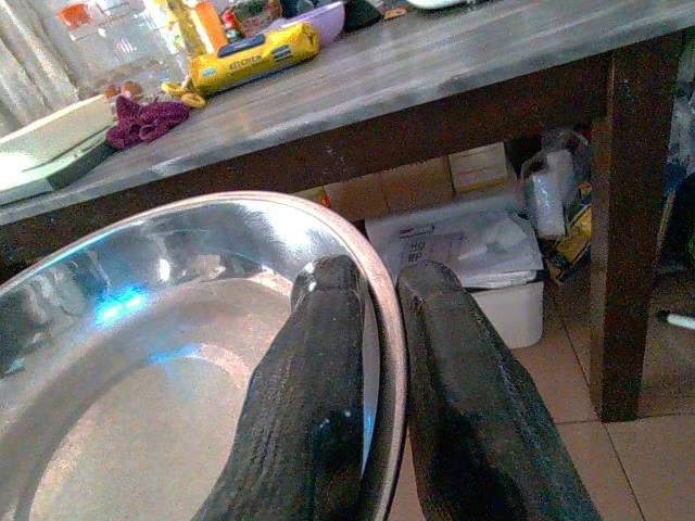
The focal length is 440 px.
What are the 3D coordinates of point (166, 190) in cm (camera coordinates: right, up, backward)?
(-23.3, 8.3, -56.4)

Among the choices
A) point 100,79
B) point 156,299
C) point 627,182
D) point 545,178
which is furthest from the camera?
point 100,79

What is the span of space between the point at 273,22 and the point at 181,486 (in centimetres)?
101.8

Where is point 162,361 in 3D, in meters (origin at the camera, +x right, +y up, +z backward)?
(-0.071, -0.041, -0.168)

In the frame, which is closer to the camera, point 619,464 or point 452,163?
point 619,464

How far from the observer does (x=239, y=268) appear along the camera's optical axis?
0.571 feet

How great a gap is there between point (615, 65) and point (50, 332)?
0.510 meters

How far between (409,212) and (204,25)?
604 mm

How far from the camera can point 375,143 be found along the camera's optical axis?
51.9 cm

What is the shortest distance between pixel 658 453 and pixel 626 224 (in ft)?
1.565

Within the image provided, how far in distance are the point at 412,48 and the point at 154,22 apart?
2.390ft

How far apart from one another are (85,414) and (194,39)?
1074mm

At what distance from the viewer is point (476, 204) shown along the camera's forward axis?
1032 mm

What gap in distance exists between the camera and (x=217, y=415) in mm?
135

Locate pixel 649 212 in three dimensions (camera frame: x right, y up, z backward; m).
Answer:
(0.368, 0.053, -0.540)

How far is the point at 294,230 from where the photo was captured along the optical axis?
0.146 meters

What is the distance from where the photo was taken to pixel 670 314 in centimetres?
93.5

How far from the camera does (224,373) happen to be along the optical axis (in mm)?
148

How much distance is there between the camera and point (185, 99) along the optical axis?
0.747m

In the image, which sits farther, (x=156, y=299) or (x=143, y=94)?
(x=143, y=94)

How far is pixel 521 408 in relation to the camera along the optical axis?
0.060 m

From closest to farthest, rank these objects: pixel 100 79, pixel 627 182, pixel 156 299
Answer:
1. pixel 156 299
2. pixel 627 182
3. pixel 100 79

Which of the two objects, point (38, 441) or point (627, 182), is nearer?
point (38, 441)
